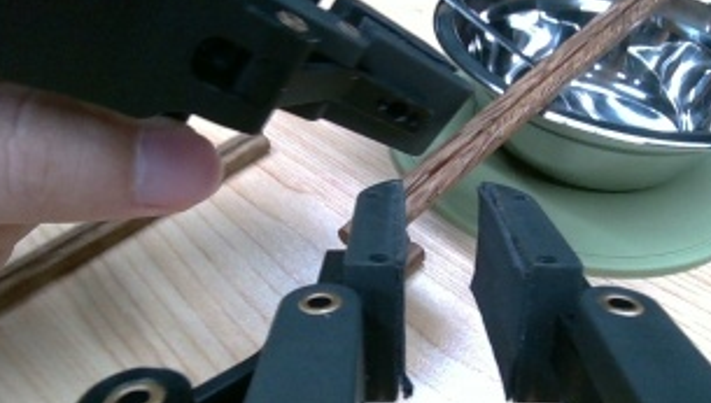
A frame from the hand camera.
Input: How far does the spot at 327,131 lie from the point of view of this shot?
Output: 0.226 m
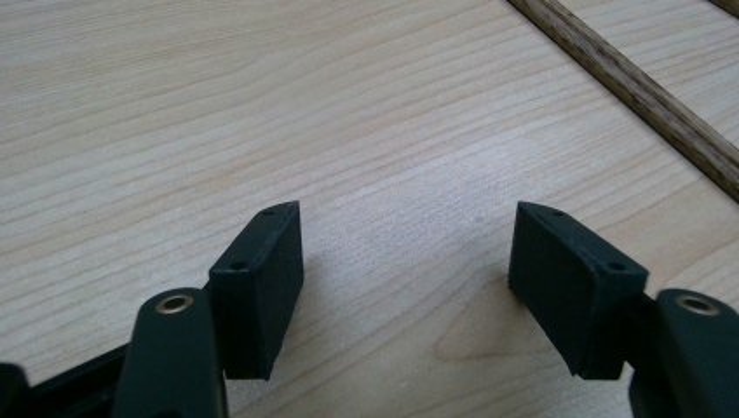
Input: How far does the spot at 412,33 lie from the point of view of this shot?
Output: 0.163 m
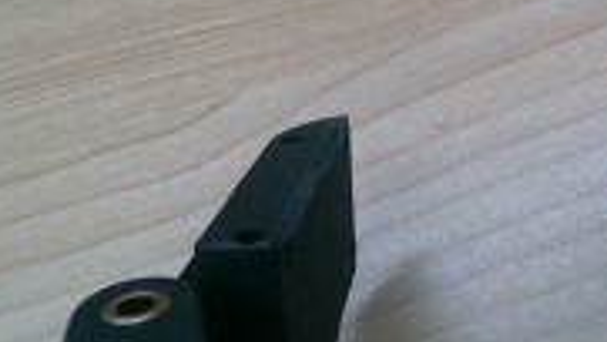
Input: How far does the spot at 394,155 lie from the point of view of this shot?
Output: 0.126 m
